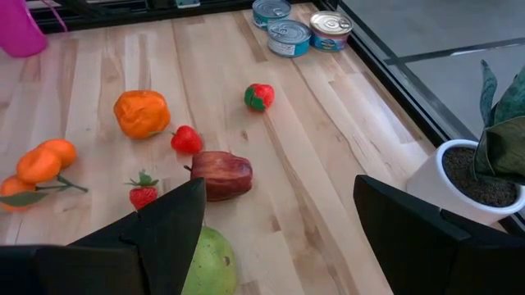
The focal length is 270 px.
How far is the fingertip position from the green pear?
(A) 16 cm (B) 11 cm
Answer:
A
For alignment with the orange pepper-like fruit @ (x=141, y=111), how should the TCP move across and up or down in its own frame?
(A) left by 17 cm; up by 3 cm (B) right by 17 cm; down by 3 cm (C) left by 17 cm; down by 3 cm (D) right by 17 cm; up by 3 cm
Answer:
C
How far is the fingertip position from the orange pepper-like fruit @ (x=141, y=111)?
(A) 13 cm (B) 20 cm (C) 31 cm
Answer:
C
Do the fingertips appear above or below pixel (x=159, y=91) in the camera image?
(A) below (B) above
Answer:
A
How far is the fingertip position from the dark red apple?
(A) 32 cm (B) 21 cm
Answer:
B
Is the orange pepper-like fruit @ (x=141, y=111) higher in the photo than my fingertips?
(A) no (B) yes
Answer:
B
